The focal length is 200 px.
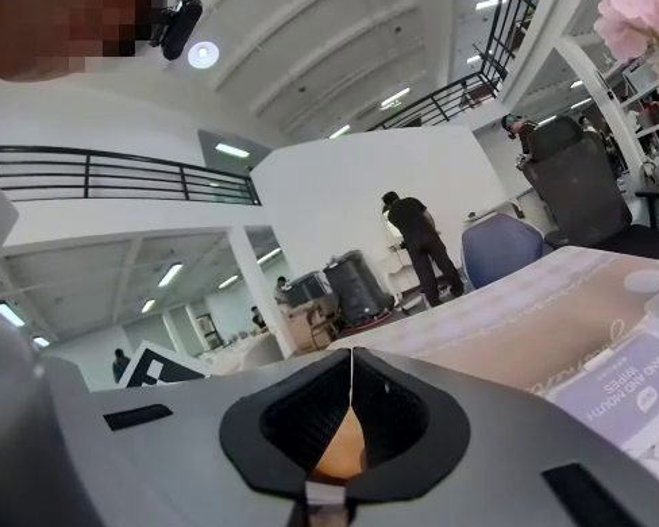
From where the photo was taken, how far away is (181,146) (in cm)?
286.6

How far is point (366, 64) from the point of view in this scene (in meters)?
4.128

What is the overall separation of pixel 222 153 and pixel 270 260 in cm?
326.7

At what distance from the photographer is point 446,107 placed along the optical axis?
342.2 centimetres

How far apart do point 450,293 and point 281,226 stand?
292.9 centimetres

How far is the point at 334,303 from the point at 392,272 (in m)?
0.916

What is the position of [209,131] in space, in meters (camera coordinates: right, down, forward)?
(-2.541, -2.669, 3.470)

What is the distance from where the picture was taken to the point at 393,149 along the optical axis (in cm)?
270.8

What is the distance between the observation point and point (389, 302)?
273.5 cm

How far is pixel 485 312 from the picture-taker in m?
0.310

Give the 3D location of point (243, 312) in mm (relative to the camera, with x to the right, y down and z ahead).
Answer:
(-2724, 1573, 6239)

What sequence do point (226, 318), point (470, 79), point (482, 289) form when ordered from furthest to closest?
1. point (226, 318)
2. point (470, 79)
3. point (482, 289)

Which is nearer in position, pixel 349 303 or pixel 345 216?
pixel 349 303

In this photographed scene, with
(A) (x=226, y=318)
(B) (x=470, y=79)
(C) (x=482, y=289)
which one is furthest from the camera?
(A) (x=226, y=318)

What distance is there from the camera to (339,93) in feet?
16.224

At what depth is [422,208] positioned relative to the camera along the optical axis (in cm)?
216.4

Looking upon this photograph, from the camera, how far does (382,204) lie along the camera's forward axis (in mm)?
2888

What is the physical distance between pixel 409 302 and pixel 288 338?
1.827 metres

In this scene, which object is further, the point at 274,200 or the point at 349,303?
the point at 274,200

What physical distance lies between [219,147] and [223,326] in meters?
5.542

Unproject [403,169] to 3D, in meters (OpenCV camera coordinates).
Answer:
(1.075, -1.387, 2.702)

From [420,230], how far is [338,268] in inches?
45.78

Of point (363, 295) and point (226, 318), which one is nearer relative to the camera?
point (363, 295)
